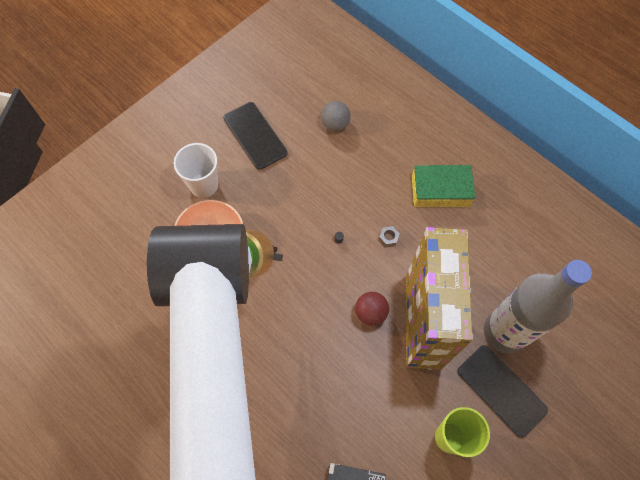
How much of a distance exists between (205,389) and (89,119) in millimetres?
1645

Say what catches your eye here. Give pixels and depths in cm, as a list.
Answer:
- box (438, 299): 79.9 cm
- ball (335, 116): 110.3 cm

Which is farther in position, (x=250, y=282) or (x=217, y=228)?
(x=250, y=282)

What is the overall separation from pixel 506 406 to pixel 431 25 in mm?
750

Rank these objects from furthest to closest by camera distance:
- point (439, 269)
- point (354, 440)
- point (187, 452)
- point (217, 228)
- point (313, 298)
point (313, 298) → point (354, 440) → point (439, 269) → point (217, 228) → point (187, 452)

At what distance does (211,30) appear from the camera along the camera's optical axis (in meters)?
2.088

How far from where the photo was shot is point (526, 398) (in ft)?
3.116

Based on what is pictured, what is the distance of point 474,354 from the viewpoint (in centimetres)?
97.6

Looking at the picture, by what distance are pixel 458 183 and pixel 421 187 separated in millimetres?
68

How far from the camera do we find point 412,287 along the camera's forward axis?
94.8 cm

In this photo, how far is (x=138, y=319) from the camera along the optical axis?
1.004 m

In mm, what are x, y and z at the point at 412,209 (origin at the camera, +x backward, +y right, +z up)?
(-1087, 170, 56)

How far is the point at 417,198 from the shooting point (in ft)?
3.469

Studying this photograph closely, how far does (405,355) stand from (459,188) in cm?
31.5

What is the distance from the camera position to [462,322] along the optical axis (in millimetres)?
787

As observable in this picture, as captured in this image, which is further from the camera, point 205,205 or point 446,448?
point 205,205

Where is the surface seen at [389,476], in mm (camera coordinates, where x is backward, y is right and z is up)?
(-911, 107, -364)

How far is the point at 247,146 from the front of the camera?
3.698ft
